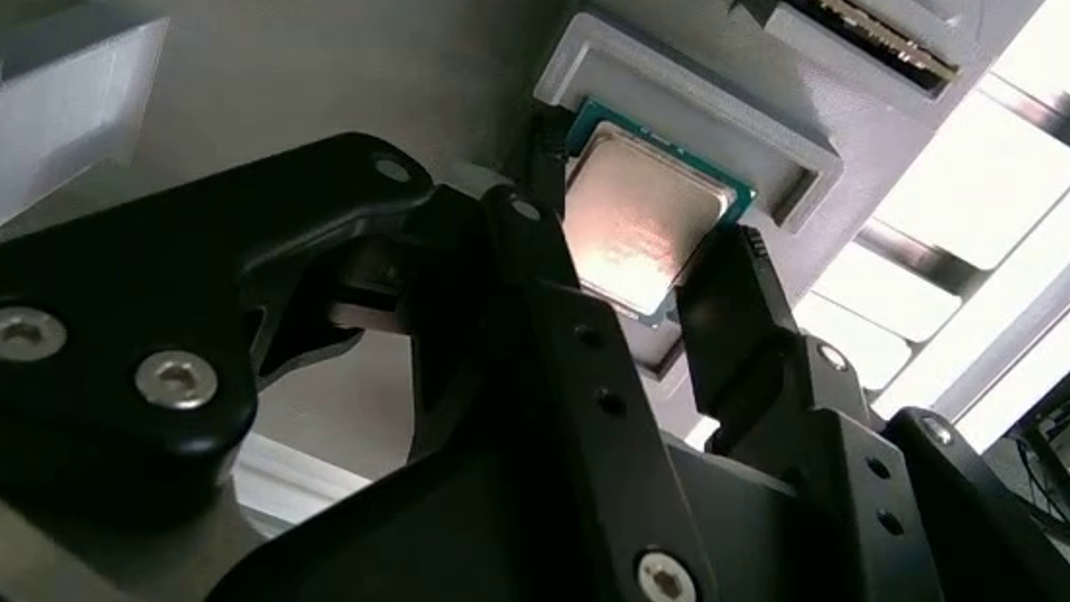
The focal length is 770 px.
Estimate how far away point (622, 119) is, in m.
0.140
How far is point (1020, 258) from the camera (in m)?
0.173
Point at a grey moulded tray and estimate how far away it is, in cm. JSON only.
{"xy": [608, 62], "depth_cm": 13.6}
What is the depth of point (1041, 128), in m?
0.158
